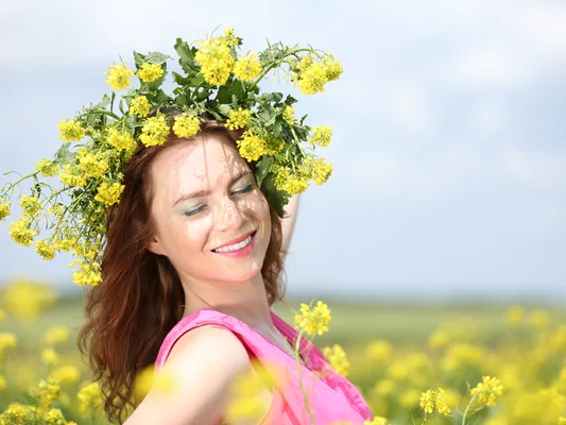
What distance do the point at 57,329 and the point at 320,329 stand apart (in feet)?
7.49

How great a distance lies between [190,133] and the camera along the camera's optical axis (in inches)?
90.0

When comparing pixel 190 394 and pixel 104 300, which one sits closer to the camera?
pixel 190 394

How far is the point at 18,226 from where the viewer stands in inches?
98.3

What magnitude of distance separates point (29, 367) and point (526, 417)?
2684 mm

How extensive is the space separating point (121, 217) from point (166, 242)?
162mm

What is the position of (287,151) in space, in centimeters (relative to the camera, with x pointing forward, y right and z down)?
(241, 1, -17)

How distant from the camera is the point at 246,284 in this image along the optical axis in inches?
101

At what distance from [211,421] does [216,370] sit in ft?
0.41

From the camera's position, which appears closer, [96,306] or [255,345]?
[255,345]

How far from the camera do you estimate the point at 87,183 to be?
2516mm

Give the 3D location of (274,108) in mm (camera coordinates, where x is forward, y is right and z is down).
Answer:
(2444, -25, -298)

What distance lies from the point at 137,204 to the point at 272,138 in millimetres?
452

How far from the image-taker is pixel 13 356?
12.7ft

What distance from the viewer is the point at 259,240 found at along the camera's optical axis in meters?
2.46

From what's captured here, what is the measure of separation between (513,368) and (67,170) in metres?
2.72

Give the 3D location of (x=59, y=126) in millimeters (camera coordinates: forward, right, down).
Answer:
(2420, -635, -244)

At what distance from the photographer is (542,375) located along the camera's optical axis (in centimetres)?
465

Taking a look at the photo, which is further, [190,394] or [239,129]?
[239,129]

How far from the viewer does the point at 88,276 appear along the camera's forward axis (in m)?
2.47

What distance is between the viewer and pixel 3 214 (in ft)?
8.25
